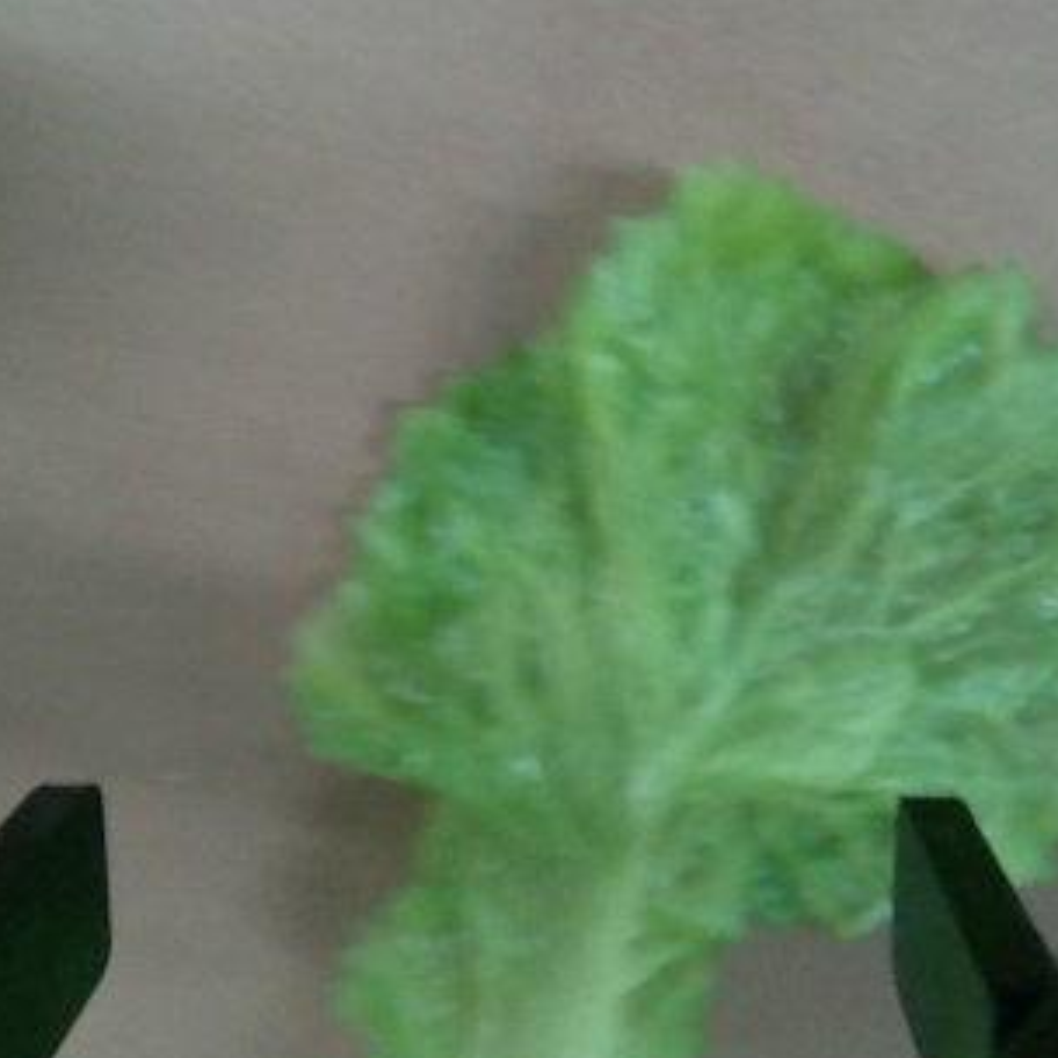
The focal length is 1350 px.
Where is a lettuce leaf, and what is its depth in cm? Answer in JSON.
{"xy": [749, 645], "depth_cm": 18.3}
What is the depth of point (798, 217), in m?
0.184
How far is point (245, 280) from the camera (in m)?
0.195
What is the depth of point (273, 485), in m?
0.200
